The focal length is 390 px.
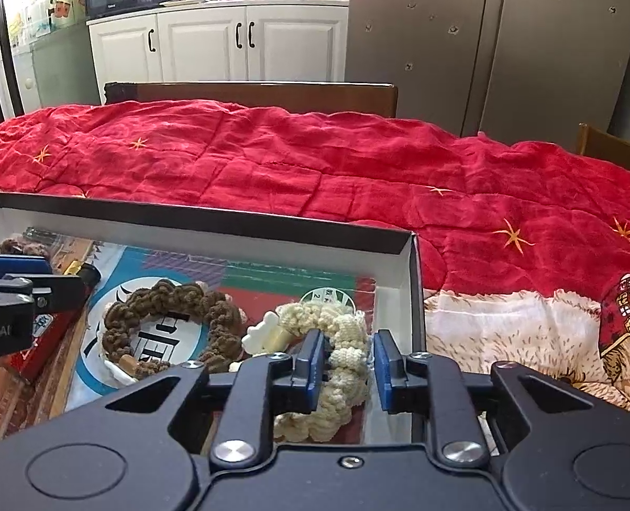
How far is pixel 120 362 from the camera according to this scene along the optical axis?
0.158m

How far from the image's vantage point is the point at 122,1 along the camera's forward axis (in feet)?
4.578

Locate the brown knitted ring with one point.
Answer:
[170,328]

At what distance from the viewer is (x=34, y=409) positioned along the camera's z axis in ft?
0.490

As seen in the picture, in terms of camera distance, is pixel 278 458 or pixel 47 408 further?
pixel 47 408

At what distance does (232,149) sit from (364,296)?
21.1 cm

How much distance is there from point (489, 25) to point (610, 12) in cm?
41.7

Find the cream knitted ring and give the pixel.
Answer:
[332, 359]

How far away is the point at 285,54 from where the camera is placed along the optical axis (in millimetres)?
1449

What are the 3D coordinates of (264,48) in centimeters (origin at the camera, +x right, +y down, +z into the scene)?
(-22.6, -85.2, 145.1)

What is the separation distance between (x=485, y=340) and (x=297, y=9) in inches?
60.07

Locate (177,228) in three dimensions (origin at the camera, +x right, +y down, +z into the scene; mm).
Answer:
(-81, -16, 220)

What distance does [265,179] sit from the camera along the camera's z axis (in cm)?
29.7

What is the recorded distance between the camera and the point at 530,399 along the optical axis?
2.62 inches

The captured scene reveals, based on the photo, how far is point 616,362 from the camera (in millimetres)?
167

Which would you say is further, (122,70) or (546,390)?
(122,70)

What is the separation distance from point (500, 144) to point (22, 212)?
1.441 ft

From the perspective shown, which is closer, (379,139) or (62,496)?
(62,496)

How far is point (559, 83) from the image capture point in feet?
3.110
